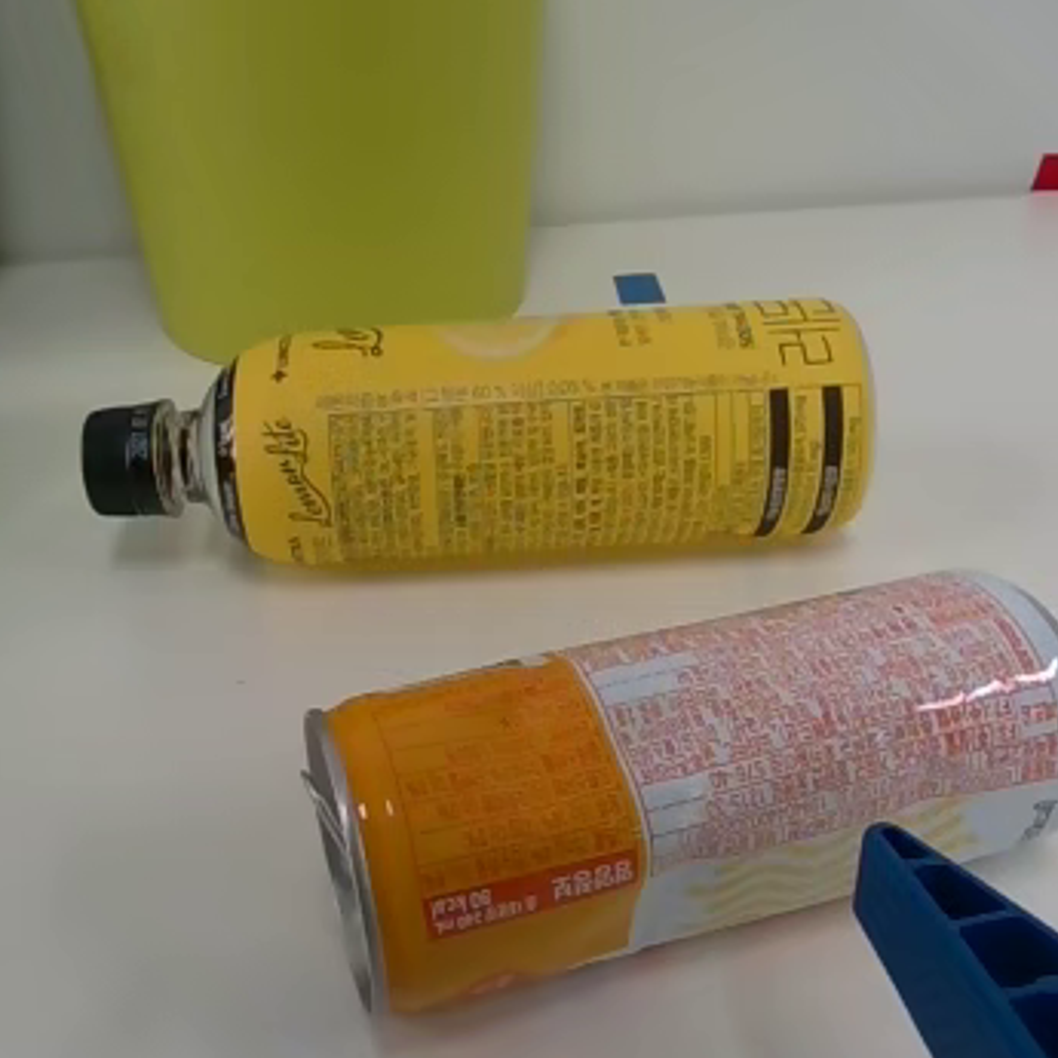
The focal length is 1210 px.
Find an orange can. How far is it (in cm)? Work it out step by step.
Pixel: (700, 783)
Edge pixels: (671, 631), (745, 925)
Size in the image = sqrt((745 - 671)^2 + (925 - 631)^2) = 303 px
True size ≈ 5.2 cm
Depth = focal length * true size / size in the image = 1210 * 5.2 / 303 = 20.8 cm
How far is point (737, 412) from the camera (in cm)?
29.9
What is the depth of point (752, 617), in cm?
21.9
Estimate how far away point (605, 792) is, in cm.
18.9
